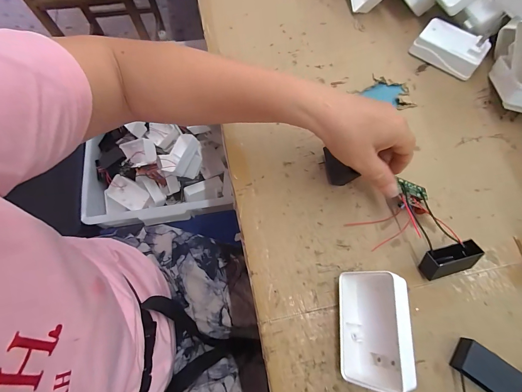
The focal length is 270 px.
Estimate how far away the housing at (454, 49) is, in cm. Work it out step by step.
Endpoints: (421, 32), (480, 63)
Actual span: about 9.2 cm
Span in pixels = sqrt((480 - 421)^2 + (63 - 32)^2) = 67 px
Distance from the camera = focal length * actual span / span in pixels = 270 * 9.2 / 67 = 37.1 cm
